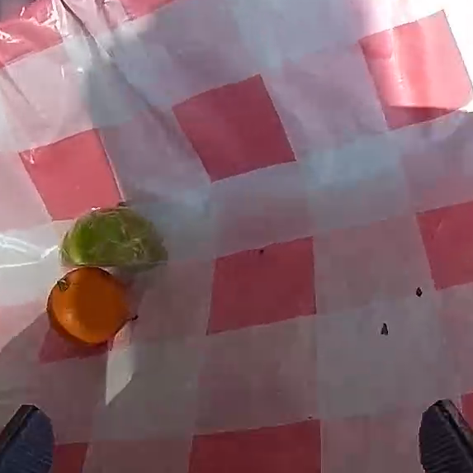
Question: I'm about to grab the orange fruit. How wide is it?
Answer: 1.7 inches

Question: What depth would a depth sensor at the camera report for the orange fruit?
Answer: 10.2 inches

